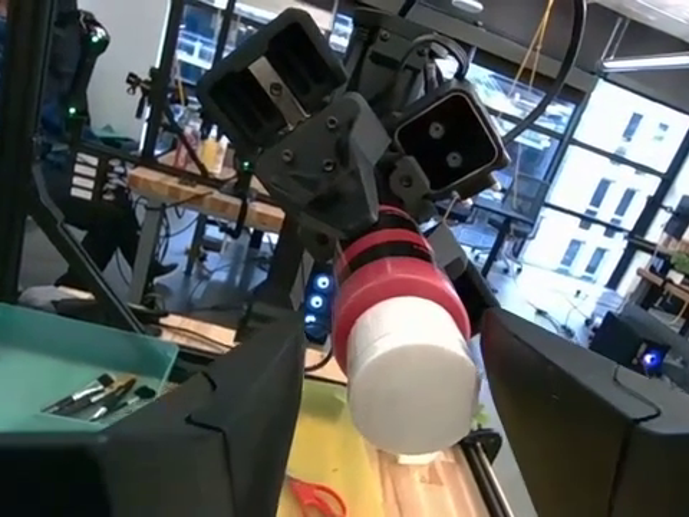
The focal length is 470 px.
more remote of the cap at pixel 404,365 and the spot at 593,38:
the spot at 593,38
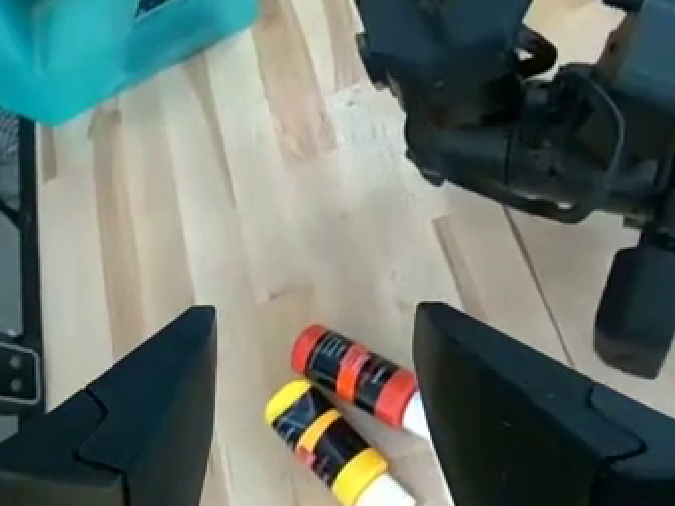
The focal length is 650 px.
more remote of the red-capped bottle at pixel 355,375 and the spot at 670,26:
the red-capped bottle at pixel 355,375
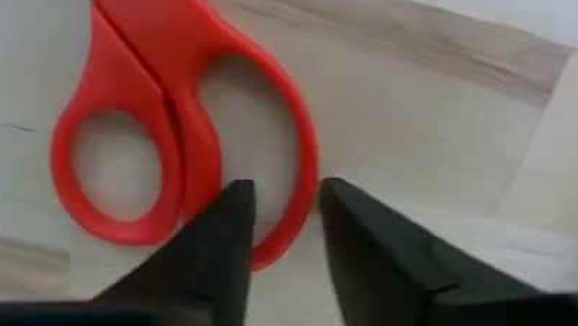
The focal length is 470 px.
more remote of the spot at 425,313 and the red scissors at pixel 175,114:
the red scissors at pixel 175,114
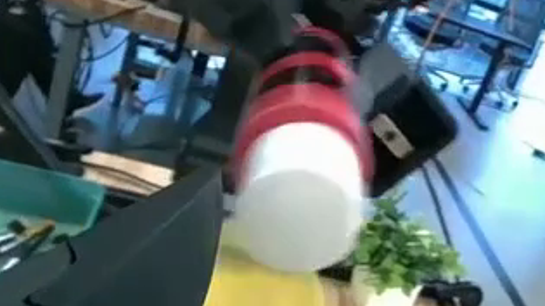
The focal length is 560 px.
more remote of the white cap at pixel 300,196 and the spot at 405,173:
the spot at 405,173
